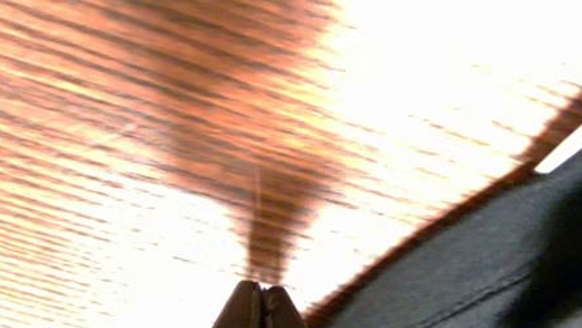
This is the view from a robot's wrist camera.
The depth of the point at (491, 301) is 10.6 cm.
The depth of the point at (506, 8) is 7.3 cm.
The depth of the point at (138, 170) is 8.8 cm.
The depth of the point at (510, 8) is 7.3 cm.
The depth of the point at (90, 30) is 7.4 cm.
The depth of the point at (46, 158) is 8.6 cm.
